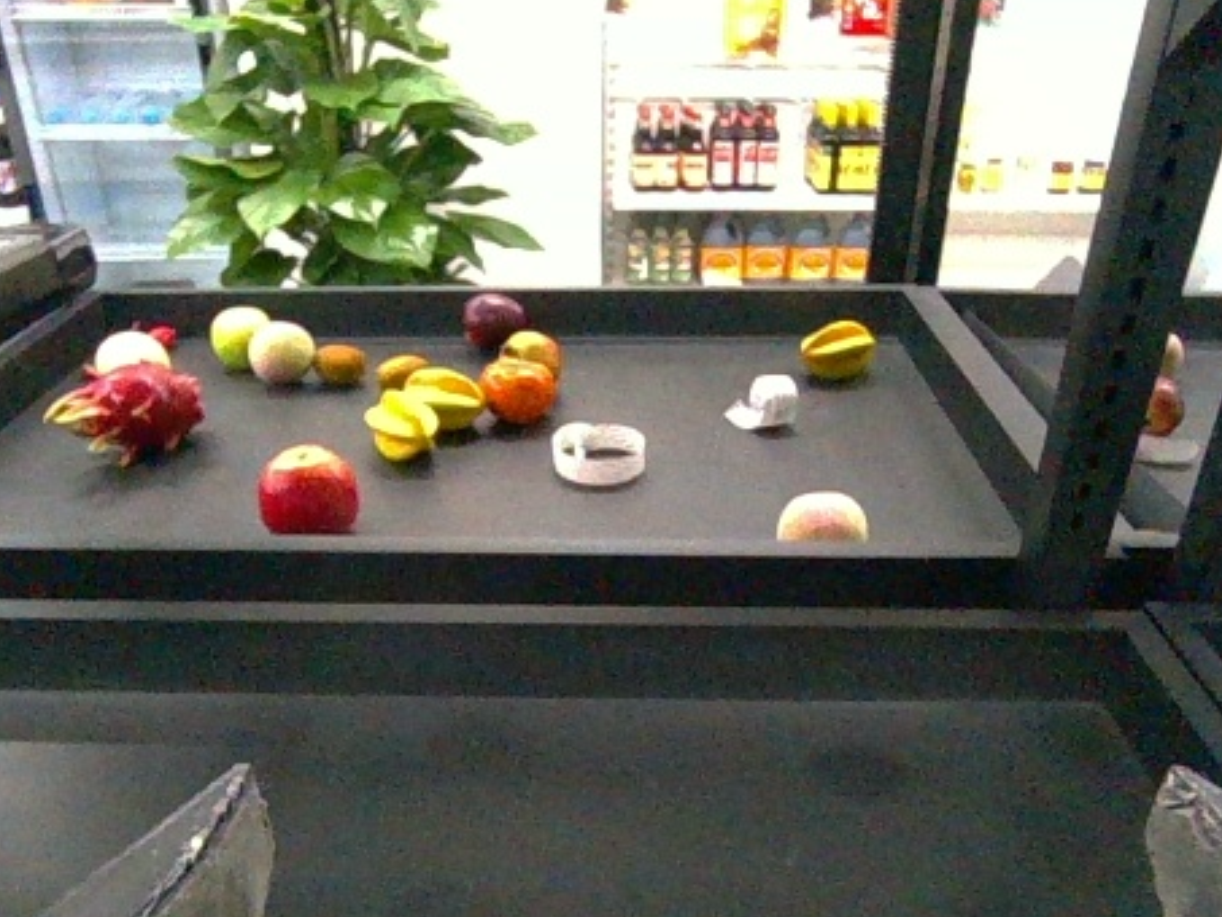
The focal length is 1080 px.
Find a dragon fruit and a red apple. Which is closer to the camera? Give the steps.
Dragon fruit: at (141, 408), depth: about 118.2 cm
Red apple: at (308, 489), depth: about 101.0 cm
Comparison: 101.0 < 118.2
Answer: red apple
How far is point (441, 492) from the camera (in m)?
1.11
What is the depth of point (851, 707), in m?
0.80
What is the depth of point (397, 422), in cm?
117.6
